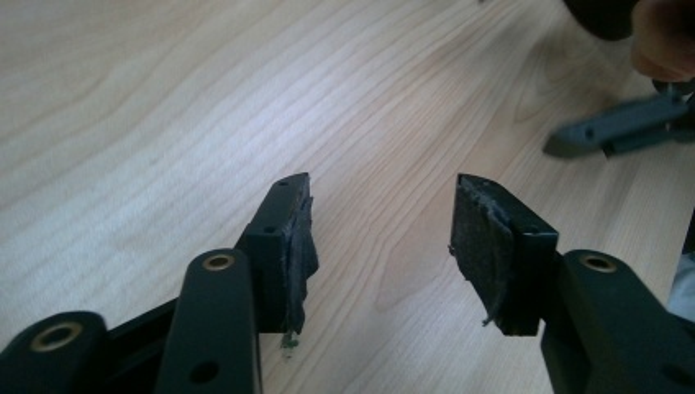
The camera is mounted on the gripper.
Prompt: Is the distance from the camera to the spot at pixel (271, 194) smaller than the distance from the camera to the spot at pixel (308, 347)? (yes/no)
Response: Yes.

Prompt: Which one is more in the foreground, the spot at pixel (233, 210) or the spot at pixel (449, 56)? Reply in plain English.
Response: I'd say the spot at pixel (233, 210).

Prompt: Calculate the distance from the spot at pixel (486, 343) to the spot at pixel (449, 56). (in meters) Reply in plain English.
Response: It's about 0.142m.

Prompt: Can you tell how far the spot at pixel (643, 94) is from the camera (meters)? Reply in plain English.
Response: Maybe 0.244m.

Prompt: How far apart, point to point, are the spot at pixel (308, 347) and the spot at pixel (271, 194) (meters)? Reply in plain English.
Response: That's roughly 0.061m.

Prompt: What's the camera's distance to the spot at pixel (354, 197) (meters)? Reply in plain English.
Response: Roughly 0.145m from the viewpoint.

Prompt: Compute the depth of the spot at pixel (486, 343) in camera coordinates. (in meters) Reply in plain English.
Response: Looks like 0.146m.

